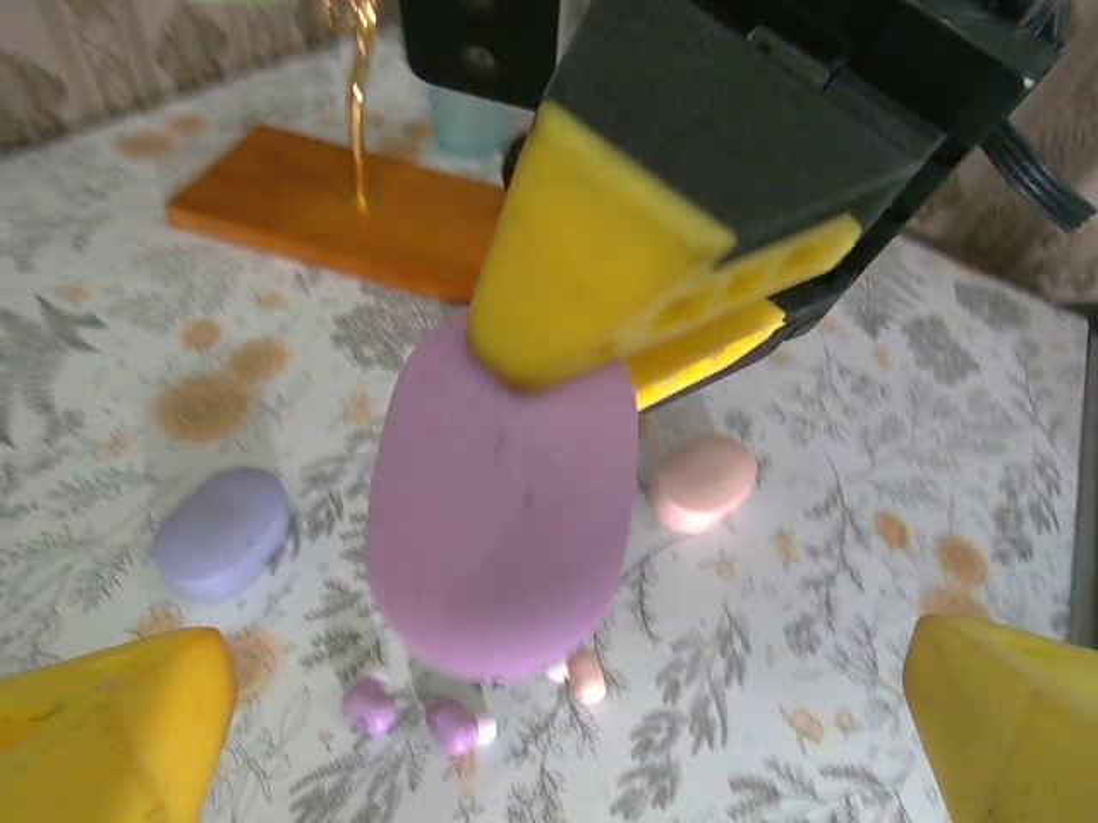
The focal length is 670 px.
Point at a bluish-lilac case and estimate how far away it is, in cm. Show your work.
Pixel: (225, 534)
Opposite edges: (188, 495), (262, 569)
Size in the image = sqrt((262 - 188)**2 + (569 - 495)**2) = 105 px
Real size ~ 4.5 cm
Distance = focal length * real size / size in the image = 670 * 4.5 / 105 = 28.7 cm
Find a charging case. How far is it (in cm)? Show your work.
Pixel: (500, 516)
Opposite edges: (460, 676), (528, 393)
Size in the image = sqrt((528 - 460)**2 + (676 - 393)**2) = 291 px
Real size ~ 4.4 cm
Distance = focal length * real size / size in the image = 670 * 4.4 / 291 = 10.1 cm
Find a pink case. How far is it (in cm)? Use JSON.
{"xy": [702, 482], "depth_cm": 33.4}
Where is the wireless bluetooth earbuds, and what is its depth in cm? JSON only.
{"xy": [455, 726], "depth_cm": 25.4}
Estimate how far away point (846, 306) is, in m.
0.493
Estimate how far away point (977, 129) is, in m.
0.104
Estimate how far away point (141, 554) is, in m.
0.292
